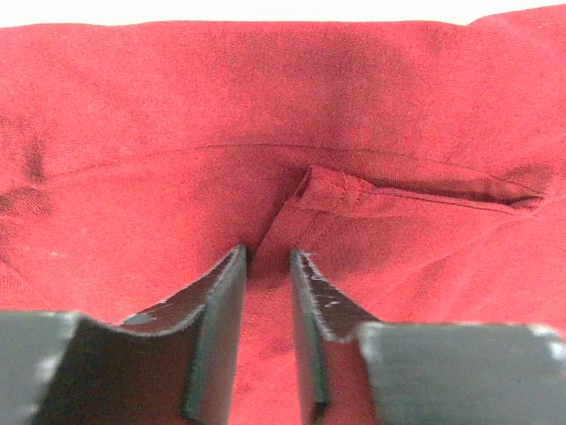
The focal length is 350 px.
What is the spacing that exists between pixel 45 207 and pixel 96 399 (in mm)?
115

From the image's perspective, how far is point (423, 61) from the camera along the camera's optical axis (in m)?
0.115

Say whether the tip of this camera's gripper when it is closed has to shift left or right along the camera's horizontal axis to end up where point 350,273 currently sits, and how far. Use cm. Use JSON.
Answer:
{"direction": "right", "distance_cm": 3.6}

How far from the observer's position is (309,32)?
11.1 centimetres

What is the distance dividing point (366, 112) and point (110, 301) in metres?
0.132

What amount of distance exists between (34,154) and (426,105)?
137mm

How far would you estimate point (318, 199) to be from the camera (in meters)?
0.133

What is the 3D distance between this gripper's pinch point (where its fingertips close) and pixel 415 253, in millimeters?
64

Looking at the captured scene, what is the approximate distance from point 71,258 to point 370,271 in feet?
0.413

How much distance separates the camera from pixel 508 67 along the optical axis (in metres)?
0.118

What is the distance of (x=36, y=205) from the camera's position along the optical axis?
0.420ft

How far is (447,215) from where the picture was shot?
0.142m

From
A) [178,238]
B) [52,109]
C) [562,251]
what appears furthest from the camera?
[562,251]

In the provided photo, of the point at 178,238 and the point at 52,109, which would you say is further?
the point at 178,238

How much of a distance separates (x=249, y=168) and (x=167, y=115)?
0.112 ft

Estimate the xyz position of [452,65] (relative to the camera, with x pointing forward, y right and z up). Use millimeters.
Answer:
(117, 58, 51)

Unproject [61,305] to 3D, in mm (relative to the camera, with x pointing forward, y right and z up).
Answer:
(152, -98, -40)

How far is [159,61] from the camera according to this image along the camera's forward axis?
0.111m

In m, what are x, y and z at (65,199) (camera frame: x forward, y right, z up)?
(0.129, -0.082, 0.006)

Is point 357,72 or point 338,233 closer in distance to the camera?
point 357,72

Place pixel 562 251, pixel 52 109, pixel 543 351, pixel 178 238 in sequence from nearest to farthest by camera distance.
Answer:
pixel 543 351 → pixel 52 109 → pixel 178 238 → pixel 562 251

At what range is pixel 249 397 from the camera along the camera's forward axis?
0.187 m

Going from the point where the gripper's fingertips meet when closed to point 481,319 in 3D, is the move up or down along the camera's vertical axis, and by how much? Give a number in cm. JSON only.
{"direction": "down", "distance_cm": 3.7}

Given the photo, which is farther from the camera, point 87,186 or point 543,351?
point 87,186

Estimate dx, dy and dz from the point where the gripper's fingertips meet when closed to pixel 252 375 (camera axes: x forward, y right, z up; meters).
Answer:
(0.031, -0.009, -0.067)

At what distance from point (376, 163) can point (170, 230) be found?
8.6 cm

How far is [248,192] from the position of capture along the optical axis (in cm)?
13.5
